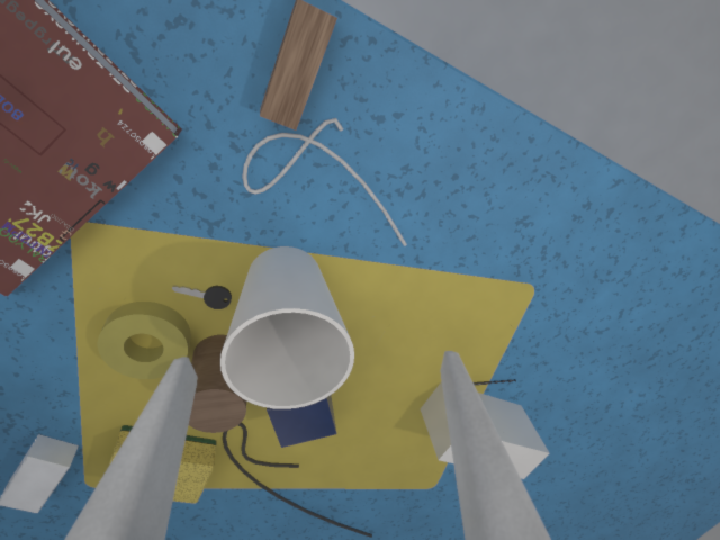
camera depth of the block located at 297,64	30.0 cm
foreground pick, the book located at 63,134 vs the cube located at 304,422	the book
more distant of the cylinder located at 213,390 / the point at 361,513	the point at 361,513
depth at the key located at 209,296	40.0 cm
